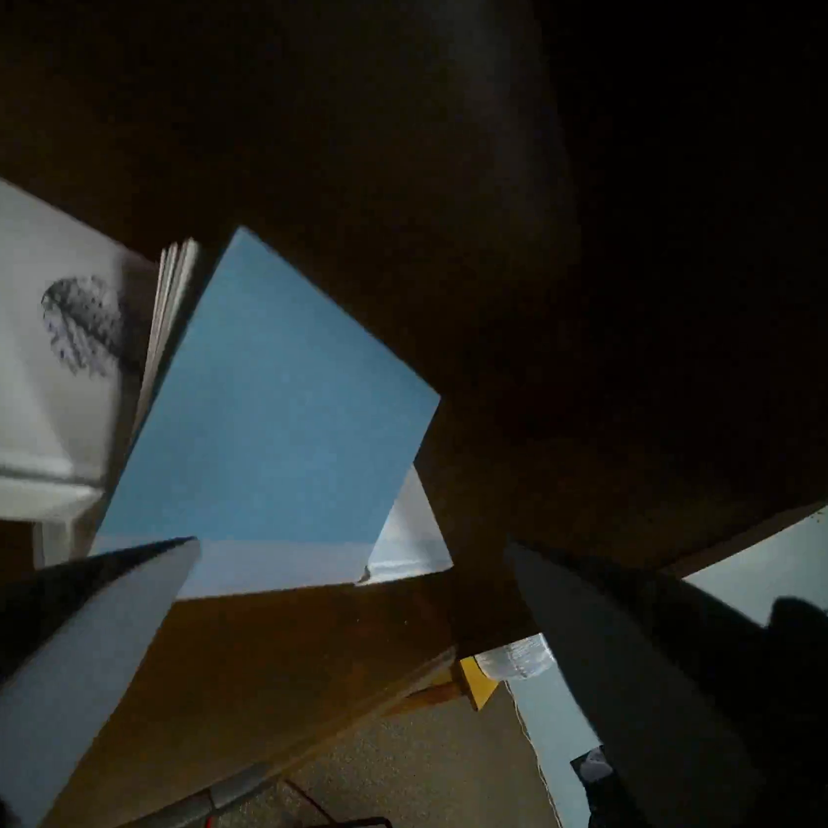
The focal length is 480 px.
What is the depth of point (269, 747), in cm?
25.2
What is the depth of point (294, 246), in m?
0.313
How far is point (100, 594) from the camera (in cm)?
7.4
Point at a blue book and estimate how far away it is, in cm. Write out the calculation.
Pixel: (284, 426)
Endpoints: (208, 595), (337, 306)
Size in pixels = sqrt((337 - 208)**2 + (595 - 306)**2) = 316 px
Real size ~ 16.2 cm
Distance from the camera = focal length * real size / size in pixels = 480 * 16.2 / 316 = 24.6 cm
